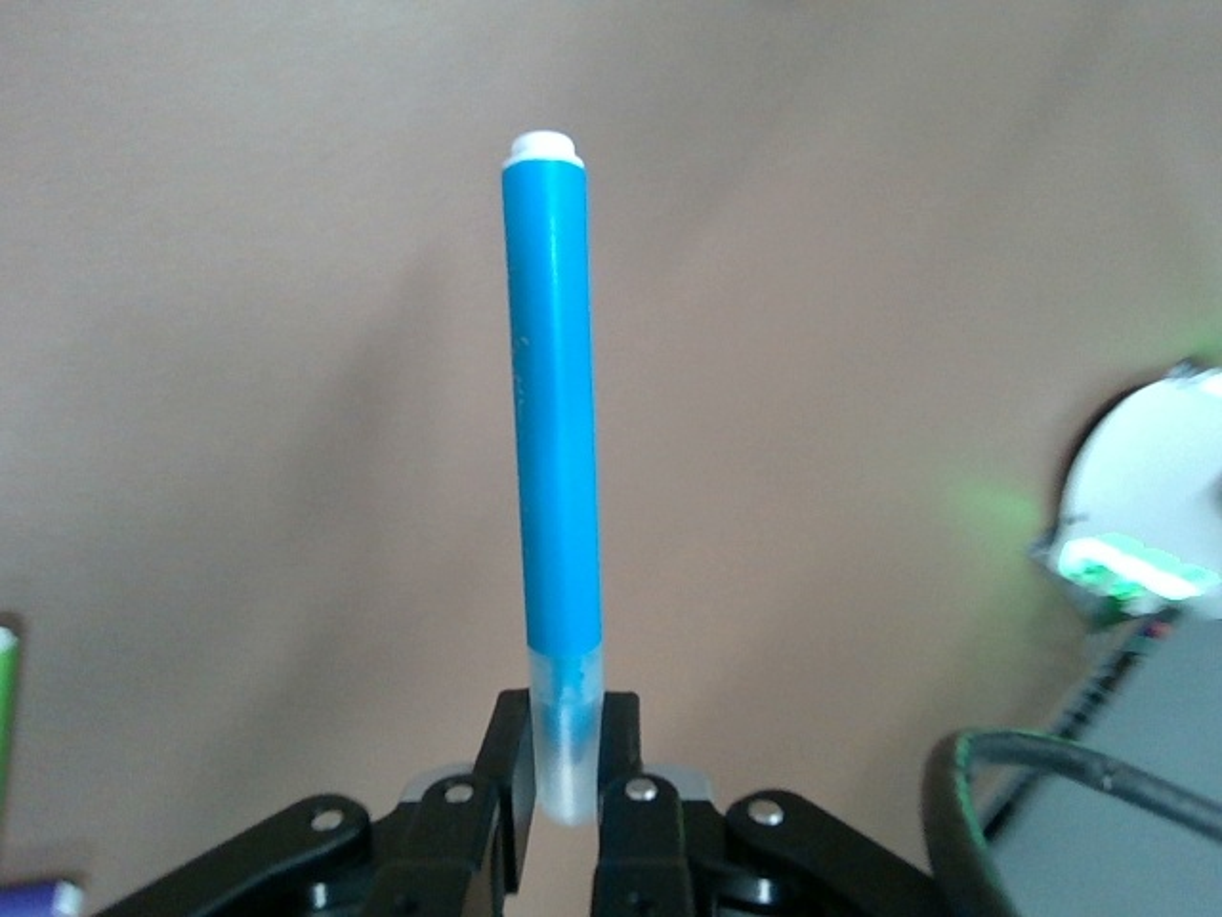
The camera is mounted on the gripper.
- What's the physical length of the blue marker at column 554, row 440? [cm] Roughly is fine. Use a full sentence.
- Judging from the image, the blue marker at column 554, row 440 is about 13 centimetres long.
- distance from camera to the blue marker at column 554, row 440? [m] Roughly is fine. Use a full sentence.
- From where the picture was taken, the blue marker at column 554, row 440 is about 0.13 metres away.
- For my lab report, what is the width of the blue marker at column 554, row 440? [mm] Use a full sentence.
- Width-wise, the blue marker at column 554, row 440 comes in at 15 millimetres.
